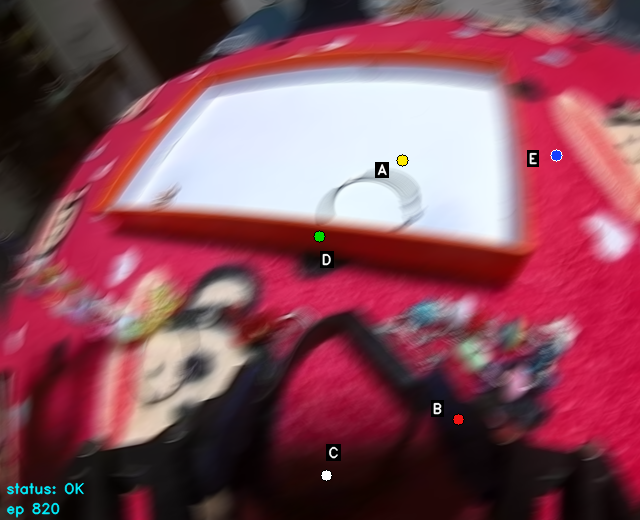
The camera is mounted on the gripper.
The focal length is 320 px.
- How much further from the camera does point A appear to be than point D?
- About 1.5 in further away.
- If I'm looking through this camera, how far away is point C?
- Its depth is about 4.1 in.
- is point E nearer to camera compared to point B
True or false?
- false
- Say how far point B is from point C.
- 2.4 in
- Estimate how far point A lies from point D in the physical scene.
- Close to 3.2 in.
